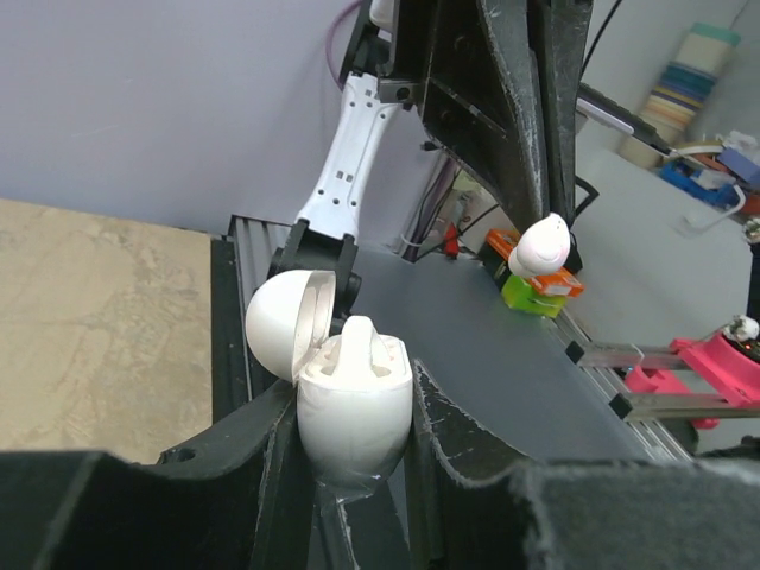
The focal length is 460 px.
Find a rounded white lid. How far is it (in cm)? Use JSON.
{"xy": [289, 315], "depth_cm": 9.7}
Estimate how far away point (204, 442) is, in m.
0.08
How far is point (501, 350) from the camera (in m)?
0.69
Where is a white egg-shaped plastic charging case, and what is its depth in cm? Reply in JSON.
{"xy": [352, 374], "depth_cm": 9.0}
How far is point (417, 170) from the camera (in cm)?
76.3
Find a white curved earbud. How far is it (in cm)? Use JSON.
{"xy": [542, 249], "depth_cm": 14.3}
